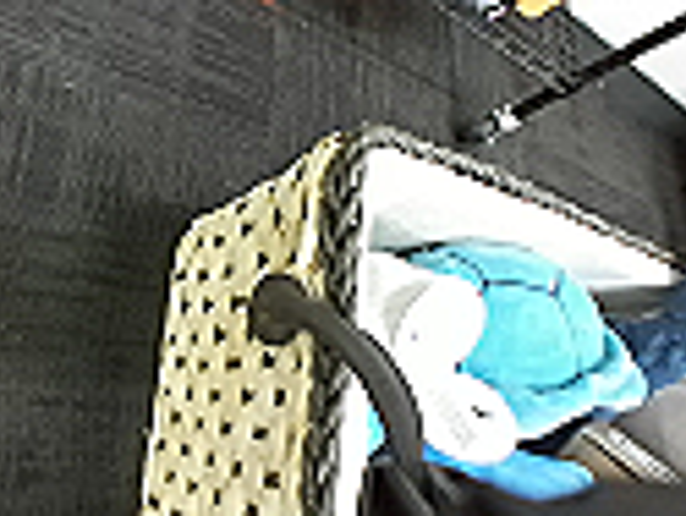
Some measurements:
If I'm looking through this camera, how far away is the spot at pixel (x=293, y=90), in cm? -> Around 72.6cm.
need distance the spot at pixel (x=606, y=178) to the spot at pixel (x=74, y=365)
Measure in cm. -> Around 133.9cm.
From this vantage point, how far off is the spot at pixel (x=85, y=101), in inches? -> Around 20.6in.
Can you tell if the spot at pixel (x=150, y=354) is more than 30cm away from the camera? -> Yes.
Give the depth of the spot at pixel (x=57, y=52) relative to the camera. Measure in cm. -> Around 51.9cm.
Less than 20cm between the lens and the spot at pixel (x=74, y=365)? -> No.
